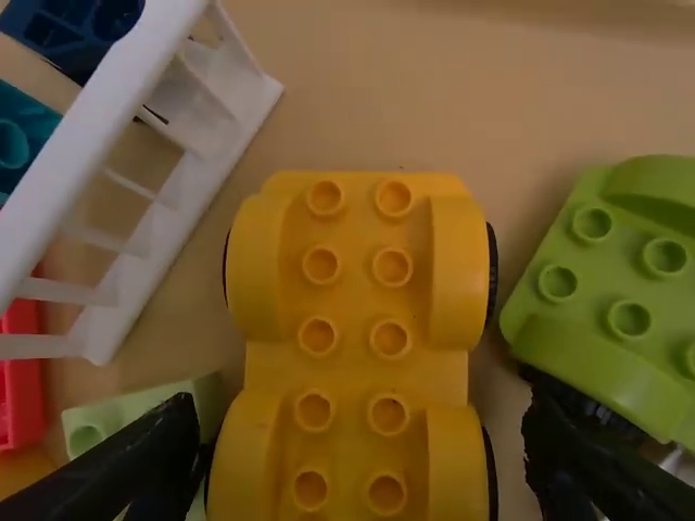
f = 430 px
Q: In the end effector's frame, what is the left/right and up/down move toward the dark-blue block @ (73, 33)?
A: Left by 6.9 centimetres / up by 7.8 centimetres.
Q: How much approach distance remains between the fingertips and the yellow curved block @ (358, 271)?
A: About 1.5 centimetres.
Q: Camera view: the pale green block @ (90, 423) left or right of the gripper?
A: Left.
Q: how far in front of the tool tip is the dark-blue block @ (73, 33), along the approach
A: About 4.5 centimetres.
